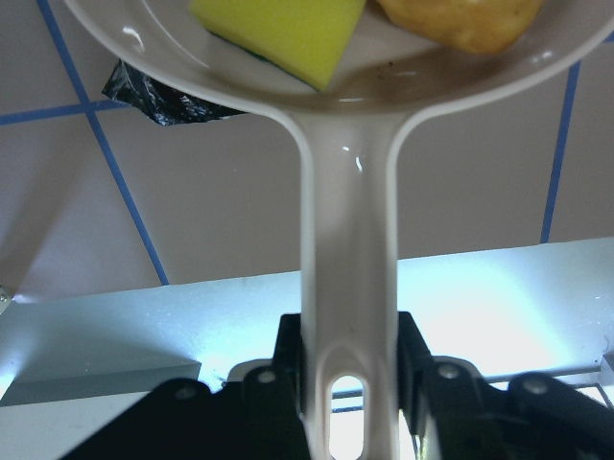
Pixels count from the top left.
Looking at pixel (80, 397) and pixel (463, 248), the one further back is pixel (80, 397).
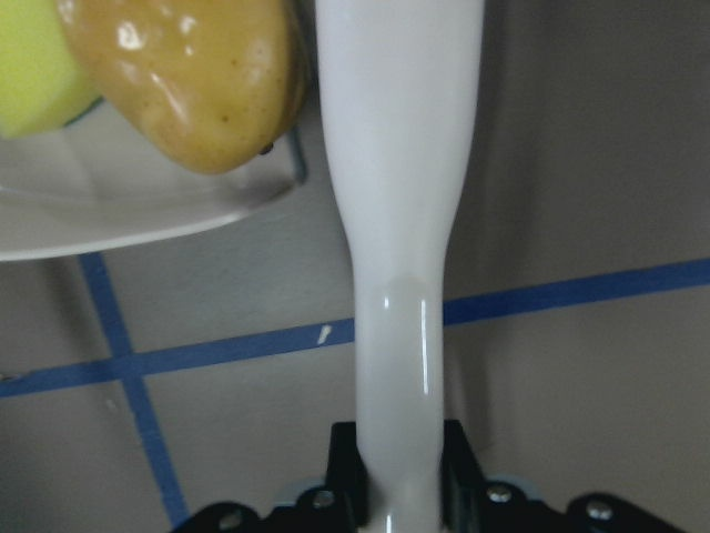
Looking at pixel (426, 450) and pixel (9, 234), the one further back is pixel (9, 234).
